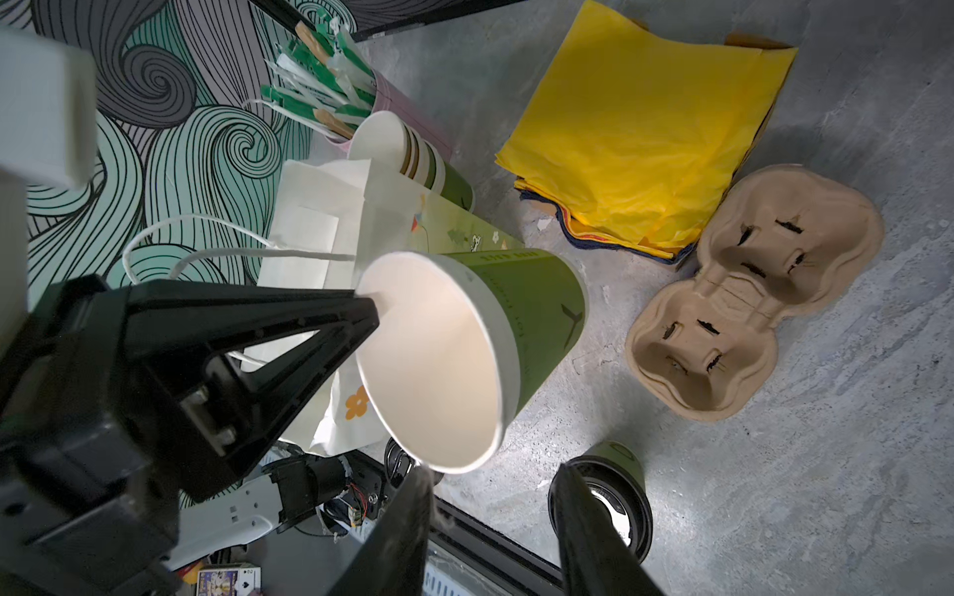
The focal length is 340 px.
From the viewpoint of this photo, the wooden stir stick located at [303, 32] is thirty-eight centimetres away.
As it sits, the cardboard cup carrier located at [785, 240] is eight centimetres tall.
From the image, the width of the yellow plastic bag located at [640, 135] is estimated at twenty-three centimetres.
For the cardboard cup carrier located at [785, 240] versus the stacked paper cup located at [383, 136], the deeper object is the stacked paper cup.
